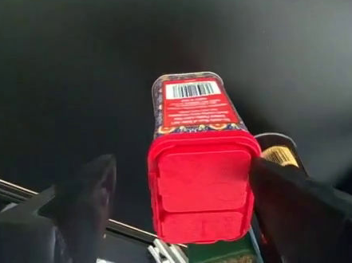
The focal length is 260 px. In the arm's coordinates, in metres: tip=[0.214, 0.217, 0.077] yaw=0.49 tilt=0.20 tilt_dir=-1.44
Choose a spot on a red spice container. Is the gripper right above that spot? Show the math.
Red spice container: at (203, 166)
Going straight down, the gripper lands at: (186, 165)
Error right in the picture ~ 0.006 m
Error up in the picture ~ 0.005 m
Picture right, in the arm's axes = (cos(yaw), sin(yaw)) = (cos(0.49), sin(0.49)) = (0.882, 0.471)
Picture up, in the arm's axes = (-sin(yaw), cos(yaw)) = (-0.471, 0.882)
Move = error right * picture right + error up * picture up = 0.006 * (0.882, 0.471) + 0.005 * (-0.471, 0.882) = (0.003, 0.007) m
Target = tip + move = (0.214, 0.217) + (0.003, 0.007) = (0.217, 0.224) m
Distance to move = sqrt(0.003**2 + 0.007**2) = 0.008 m
Lined up (within 0.02 m)? 0.008 < 0.02, so yes
